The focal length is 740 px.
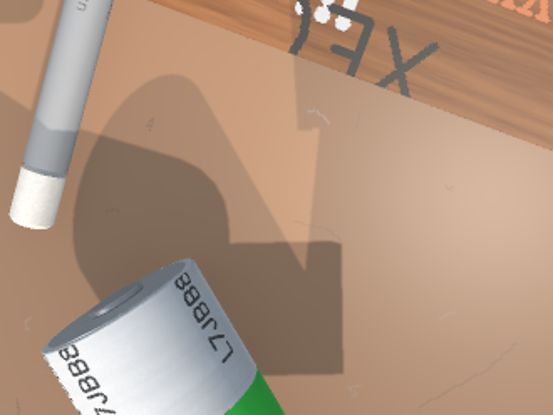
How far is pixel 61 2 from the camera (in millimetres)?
150

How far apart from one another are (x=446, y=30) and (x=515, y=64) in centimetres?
1.6

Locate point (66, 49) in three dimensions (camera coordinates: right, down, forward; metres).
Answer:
(-0.041, -0.031, 0.142)

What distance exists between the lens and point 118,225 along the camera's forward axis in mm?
156

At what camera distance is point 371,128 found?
6.07 inches

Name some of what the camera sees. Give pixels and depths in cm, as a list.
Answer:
- pen (87,5): 14.1 cm
- battery (183,412): 12.9 cm

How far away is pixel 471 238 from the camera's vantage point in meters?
0.158

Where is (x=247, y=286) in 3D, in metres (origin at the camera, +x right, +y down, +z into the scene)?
(-0.006, 0.017, 0.159)

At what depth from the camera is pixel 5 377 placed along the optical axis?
0.161 meters

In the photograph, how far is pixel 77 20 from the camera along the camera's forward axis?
141 millimetres

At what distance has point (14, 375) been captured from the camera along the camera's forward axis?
161 millimetres

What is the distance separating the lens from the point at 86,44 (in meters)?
0.143
